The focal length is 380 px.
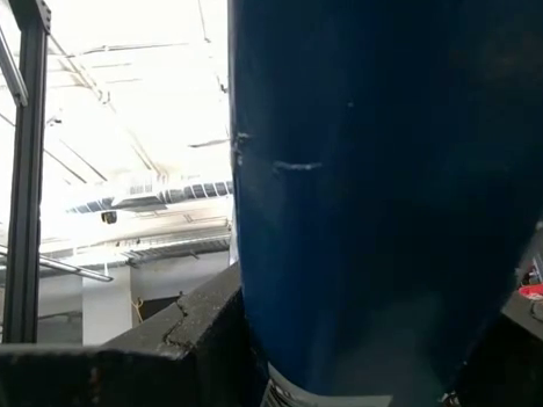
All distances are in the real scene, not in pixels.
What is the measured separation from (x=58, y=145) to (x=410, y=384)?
409.8cm

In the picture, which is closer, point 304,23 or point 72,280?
point 304,23

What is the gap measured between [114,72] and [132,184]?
1308 millimetres

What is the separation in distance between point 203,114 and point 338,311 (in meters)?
3.739

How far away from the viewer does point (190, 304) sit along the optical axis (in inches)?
2.89

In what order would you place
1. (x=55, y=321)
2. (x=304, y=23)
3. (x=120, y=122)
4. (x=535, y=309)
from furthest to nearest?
(x=55, y=321)
(x=120, y=122)
(x=535, y=309)
(x=304, y=23)

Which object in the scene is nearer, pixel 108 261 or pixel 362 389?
pixel 362 389

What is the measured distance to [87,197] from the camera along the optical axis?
403.0 centimetres

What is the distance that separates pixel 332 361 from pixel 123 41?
335.9cm

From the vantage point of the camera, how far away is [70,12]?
8.953 feet

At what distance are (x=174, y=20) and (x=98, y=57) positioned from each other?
2.232 ft

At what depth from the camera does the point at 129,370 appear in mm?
42

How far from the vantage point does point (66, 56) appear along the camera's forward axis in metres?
2.960

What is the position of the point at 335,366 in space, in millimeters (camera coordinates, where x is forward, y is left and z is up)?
(67, -12, -30)

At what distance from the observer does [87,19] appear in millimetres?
2780

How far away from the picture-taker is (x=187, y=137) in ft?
12.568

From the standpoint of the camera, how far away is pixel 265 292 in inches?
2.51

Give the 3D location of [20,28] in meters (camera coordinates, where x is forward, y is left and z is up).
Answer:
(0.746, 0.474, 0.333)

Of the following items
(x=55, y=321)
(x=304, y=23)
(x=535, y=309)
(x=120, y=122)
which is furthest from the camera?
(x=55, y=321)

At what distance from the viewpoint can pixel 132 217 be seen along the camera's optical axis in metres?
4.502

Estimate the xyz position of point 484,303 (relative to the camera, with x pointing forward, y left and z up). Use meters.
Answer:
(0.057, -0.034, -0.016)

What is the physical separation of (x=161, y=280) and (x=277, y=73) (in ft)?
16.255
